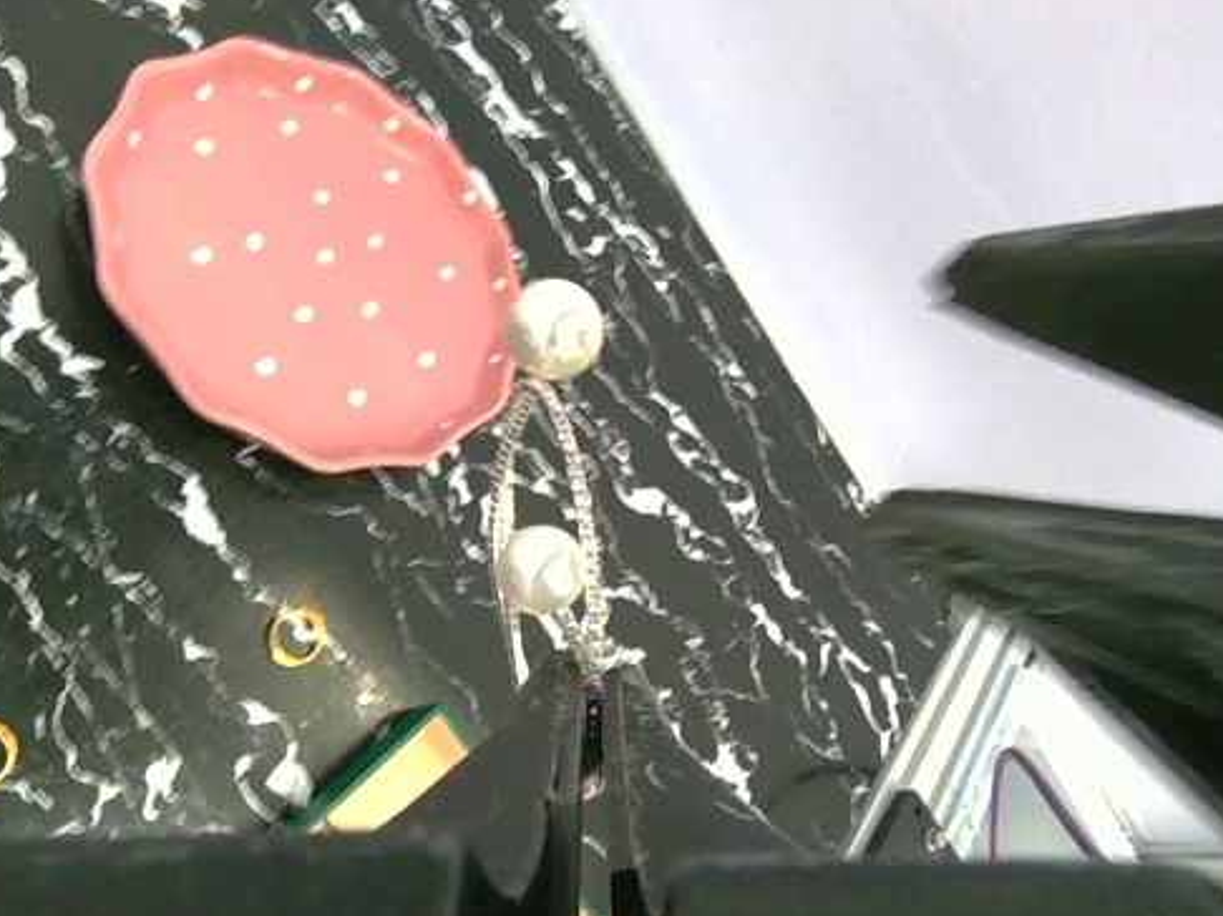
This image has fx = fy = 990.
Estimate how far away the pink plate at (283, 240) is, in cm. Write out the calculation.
Real size: about 19.4 cm
Opposite edges: (149, 61), (454, 442)
Apparent size = sqrt((454 - 149)^2 + (442 - 61)^2) = 488 px
Depth = focal length * real size / apparent size = 990 * 19.4 / 488 = 39.4 cm
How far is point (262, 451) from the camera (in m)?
0.405
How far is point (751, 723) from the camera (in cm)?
55.2
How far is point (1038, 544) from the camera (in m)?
0.118
